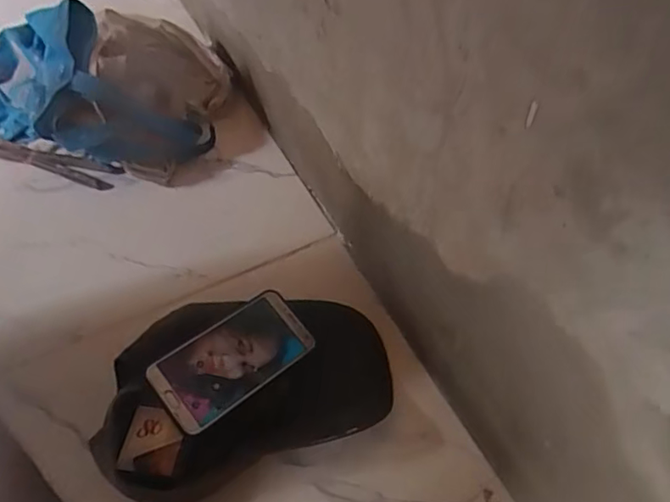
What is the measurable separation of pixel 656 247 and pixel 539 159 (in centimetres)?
6.8

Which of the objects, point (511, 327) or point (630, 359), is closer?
point (630, 359)

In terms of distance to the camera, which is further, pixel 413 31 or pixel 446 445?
pixel 446 445

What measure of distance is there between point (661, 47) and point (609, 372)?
164 millimetres

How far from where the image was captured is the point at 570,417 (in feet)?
1.103

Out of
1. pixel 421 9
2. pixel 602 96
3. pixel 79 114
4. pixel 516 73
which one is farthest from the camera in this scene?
pixel 79 114

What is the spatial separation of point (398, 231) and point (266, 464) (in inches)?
9.14

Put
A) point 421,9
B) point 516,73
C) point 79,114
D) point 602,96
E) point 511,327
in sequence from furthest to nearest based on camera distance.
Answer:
1. point 79,114
2. point 511,327
3. point 421,9
4. point 516,73
5. point 602,96

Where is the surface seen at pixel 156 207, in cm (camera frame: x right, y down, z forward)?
(-22.4, -5.5, 69.6)

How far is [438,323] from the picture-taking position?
0.470 metres

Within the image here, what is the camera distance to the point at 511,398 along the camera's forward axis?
0.409 meters

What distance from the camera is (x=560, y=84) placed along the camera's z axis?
0.232 metres

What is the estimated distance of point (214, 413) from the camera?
48.7 cm

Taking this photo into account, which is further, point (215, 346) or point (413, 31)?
point (215, 346)

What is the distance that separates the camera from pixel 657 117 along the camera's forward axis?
0.643ft

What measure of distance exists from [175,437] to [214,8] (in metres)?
0.590

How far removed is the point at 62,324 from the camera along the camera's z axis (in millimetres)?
603

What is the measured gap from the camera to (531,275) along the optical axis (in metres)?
0.310

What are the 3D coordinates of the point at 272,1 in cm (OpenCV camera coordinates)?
(-6.1, -24.3, 54.1)

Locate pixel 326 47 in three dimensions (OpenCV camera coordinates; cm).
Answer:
(-0.7, -17.1, 46.7)

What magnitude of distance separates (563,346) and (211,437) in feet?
1.032

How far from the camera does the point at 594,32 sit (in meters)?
0.206

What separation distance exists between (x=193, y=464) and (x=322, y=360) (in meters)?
0.146
